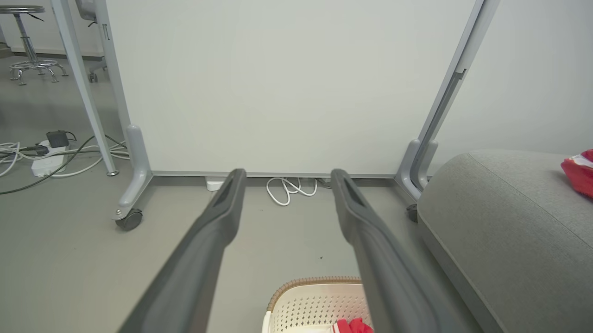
<question>If I'm looking through this camera, how far away is the point at column 280, row 282 in cm? No need to be exact. Digits only.</question>
<answer>56</answer>
<question>How far is the point at column 151, row 24 to the point at column 469, row 82 in cm? No need to be exact. Digits only.</question>
<answer>95</answer>
<question>Estimate the true distance between the point at column 272, row 269 and the point at column 394, row 52. Answer in cm. No need to be exact. Digits only.</question>
<answer>70</answer>
<question>Camera-to-point at column 169, row 33 range in cm? No need to be exact. Digits only.</question>
<answer>55</answer>
<question>For the point at column 469, row 82 and the point at column 272, row 269, whose distance to the camera is larger?</question>
<answer>point at column 469, row 82</answer>
